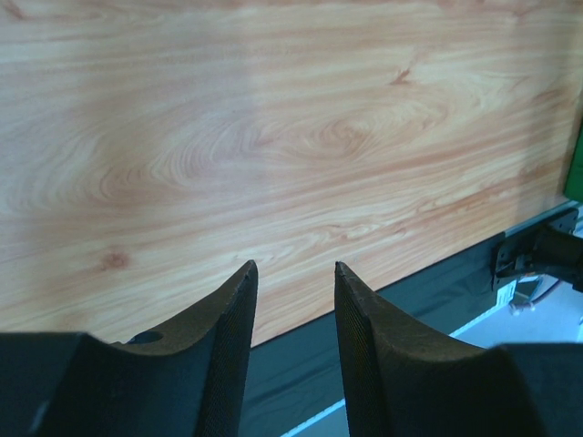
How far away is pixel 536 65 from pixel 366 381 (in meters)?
0.447

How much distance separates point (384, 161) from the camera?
1.045 feet

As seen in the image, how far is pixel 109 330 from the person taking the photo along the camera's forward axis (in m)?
0.240

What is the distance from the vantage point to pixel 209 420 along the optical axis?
2.72 inches

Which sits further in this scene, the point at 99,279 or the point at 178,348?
the point at 99,279

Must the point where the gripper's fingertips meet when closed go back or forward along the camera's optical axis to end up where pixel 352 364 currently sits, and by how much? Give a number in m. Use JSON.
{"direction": "back", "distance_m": 0.053}

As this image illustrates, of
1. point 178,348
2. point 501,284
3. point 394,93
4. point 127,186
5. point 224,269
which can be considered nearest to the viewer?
point 178,348

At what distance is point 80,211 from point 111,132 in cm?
5.1

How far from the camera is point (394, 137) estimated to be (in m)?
0.315

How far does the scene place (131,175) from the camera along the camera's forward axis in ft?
0.712

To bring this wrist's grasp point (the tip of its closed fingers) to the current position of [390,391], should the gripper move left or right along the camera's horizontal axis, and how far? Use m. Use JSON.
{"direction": "right", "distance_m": 0.017}

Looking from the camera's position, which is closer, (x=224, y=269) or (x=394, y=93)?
(x=224, y=269)

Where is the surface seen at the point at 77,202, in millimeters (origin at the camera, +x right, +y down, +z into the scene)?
(-129, -11, 207)

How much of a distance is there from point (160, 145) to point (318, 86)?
121 mm

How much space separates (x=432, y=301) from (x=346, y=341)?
35.0 cm

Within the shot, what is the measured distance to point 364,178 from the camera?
0.313 meters

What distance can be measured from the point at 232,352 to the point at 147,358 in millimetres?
51

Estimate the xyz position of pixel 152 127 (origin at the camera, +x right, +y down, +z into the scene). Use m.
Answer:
(-0.088, -0.057, 0.215)

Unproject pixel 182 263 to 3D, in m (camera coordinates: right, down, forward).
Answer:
(-0.082, 0.030, 0.252)

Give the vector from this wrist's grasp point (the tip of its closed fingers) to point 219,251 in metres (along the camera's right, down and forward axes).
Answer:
(-0.056, 0.002, 0.115)

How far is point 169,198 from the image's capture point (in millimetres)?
233

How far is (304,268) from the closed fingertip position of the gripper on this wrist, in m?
0.162

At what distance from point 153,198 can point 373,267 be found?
8.62 inches

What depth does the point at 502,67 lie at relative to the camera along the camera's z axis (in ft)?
1.178

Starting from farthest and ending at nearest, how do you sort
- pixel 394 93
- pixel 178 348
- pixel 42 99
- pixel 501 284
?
pixel 501 284 → pixel 394 93 → pixel 42 99 → pixel 178 348

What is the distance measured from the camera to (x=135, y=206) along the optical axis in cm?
22.4

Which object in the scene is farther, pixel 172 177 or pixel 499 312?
pixel 499 312
